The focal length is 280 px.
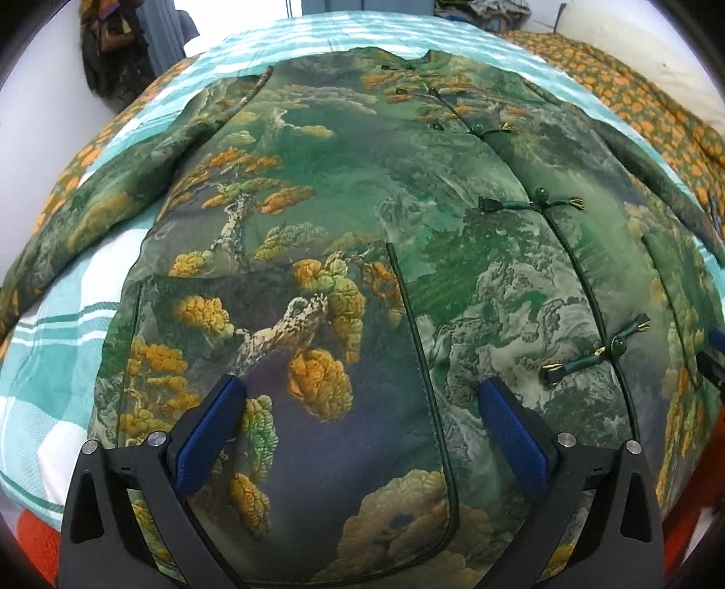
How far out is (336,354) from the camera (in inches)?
4.03

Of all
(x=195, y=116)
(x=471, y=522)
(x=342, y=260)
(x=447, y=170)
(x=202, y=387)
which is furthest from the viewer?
(x=195, y=116)

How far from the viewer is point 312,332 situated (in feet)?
0.350

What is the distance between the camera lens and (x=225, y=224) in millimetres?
137

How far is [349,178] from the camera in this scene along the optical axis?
15.1 centimetres

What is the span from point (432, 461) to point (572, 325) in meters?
0.089

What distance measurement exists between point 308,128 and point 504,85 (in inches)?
12.06

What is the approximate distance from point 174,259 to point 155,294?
2.3cm

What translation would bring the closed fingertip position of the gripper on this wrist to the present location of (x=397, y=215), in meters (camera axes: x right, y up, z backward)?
(0.017, 0.078, -0.005)

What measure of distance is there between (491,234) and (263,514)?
0.523 feet

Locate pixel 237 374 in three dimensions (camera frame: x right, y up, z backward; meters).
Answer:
(-0.050, -0.029, -0.099)

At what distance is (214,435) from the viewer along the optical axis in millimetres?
75

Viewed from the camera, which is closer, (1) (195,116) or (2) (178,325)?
(2) (178,325)

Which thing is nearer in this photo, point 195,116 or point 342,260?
point 342,260

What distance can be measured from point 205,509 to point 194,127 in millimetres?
274

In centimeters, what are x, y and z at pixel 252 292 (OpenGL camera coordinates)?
(-4.9, 0.4, -11.6)

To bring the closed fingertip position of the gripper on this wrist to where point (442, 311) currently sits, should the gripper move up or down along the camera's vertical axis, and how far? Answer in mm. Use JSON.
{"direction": "up", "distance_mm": 31}

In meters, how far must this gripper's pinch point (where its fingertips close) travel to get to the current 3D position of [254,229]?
0.092

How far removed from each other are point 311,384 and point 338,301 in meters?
0.035

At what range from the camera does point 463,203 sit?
0.456 ft

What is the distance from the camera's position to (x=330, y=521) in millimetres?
73

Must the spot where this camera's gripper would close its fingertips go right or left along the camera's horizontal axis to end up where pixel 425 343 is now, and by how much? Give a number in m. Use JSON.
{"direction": "right", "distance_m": 0.024}

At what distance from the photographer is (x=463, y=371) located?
98mm

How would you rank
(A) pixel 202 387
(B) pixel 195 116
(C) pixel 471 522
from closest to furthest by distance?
(C) pixel 471 522 < (A) pixel 202 387 < (B) pixel 195 116

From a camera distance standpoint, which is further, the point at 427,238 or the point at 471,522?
the point at 427,238

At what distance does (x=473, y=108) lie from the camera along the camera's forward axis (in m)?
0.211

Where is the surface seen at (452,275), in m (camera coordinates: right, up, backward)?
(0.039, 0.011, -0.117)
